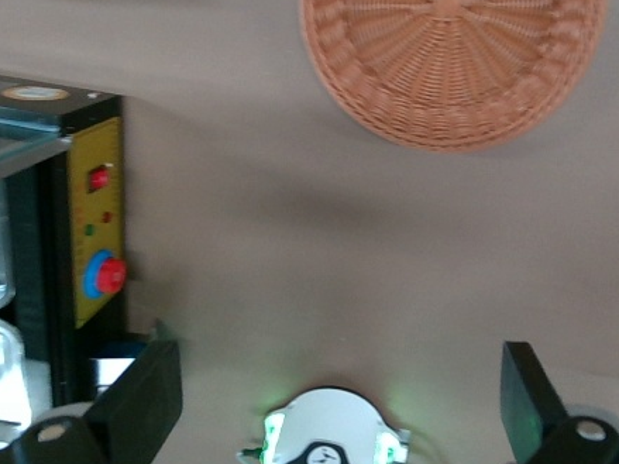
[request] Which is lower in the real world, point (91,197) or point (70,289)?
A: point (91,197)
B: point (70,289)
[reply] A
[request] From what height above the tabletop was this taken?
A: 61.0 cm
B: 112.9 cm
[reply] A
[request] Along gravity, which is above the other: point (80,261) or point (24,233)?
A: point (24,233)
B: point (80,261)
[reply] A
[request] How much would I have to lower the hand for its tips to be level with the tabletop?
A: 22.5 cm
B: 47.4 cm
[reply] B
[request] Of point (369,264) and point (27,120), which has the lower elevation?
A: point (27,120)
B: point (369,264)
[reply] B
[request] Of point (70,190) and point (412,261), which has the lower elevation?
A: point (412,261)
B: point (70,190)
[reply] A
